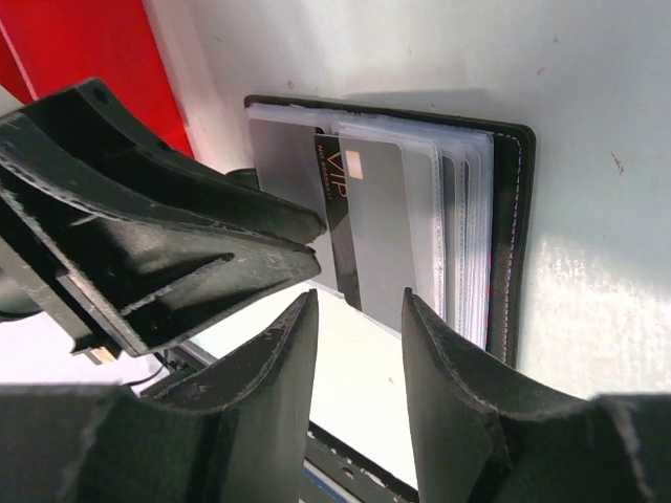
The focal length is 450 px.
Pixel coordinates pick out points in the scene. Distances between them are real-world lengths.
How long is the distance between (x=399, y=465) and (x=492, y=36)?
25.2cm

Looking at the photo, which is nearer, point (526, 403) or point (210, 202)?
point (526, 403)

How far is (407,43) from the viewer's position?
0.506 ft

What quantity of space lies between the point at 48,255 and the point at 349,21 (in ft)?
0.475

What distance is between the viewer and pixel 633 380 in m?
0.140

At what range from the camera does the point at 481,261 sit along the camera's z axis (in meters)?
0.155

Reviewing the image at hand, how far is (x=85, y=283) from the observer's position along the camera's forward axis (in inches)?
6.81

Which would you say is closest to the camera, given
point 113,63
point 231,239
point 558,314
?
point 558,314

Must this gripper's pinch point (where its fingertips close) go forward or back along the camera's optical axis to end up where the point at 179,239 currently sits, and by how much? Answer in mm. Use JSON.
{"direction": "forward", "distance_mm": 28}

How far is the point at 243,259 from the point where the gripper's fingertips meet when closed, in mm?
57

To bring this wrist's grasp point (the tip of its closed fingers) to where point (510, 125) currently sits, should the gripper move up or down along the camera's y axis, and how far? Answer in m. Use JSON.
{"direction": "up", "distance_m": 0.056}

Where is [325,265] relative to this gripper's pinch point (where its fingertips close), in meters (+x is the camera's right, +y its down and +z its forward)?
(-0.012, -0.010, 0.081)

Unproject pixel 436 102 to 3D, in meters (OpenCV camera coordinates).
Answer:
(0.035, -0.052, 0.155)

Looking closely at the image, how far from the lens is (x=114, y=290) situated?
0.181m

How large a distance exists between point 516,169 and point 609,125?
28mm

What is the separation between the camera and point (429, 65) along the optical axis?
0.497ft

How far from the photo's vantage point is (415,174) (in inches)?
6.15

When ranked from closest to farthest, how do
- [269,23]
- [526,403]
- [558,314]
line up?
[526,403] → [558,314] → [269,23]

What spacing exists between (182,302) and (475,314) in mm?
121

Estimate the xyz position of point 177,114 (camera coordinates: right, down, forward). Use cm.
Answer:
(-10.6, -9.2, 31.1)

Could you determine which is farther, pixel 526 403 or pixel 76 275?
pixel 76 275

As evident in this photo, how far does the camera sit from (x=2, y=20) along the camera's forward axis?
24.1cm

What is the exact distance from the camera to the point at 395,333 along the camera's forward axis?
21.0 centimetres

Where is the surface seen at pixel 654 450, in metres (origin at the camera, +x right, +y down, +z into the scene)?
(0.022, 0.014, 0.029)

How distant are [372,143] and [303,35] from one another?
0.205 ft

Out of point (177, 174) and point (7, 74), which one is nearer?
point (177, 174)

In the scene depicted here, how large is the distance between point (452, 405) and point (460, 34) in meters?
0.117
